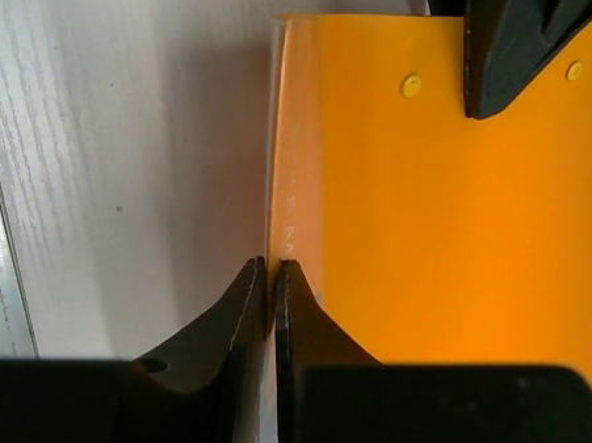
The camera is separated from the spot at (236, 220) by 22cm.
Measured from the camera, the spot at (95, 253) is 21cm away.
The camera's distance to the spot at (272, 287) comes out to 12cm.
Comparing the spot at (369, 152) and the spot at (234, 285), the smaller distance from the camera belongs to the spot at (234, 285).
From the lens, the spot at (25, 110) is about 19cm away.
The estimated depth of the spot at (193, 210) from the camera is 21cm.
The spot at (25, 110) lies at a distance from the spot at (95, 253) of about 6cm.
